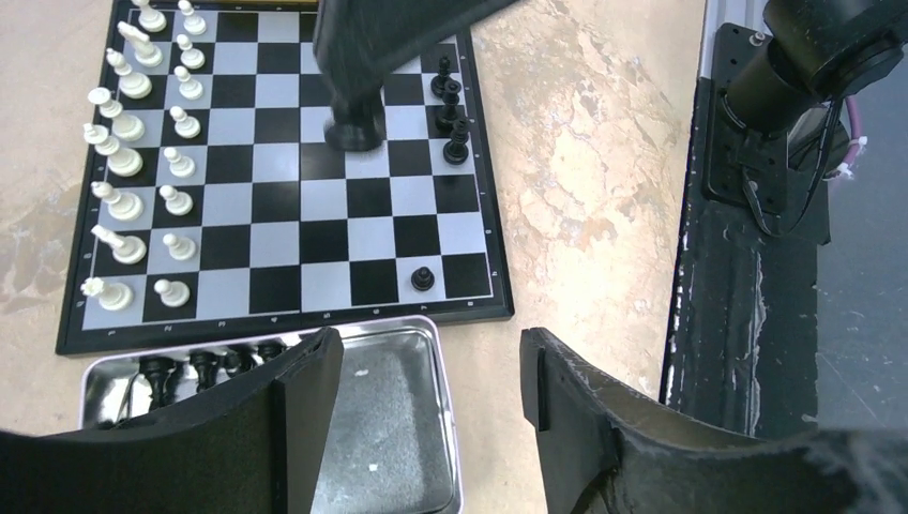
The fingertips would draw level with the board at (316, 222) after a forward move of 15.3 centimeters.
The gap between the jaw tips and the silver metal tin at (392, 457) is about 17.5 centimeters.
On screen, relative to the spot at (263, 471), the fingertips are higher.
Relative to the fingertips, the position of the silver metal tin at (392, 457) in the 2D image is lower.
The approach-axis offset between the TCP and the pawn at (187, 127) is 20.5 centimeters.
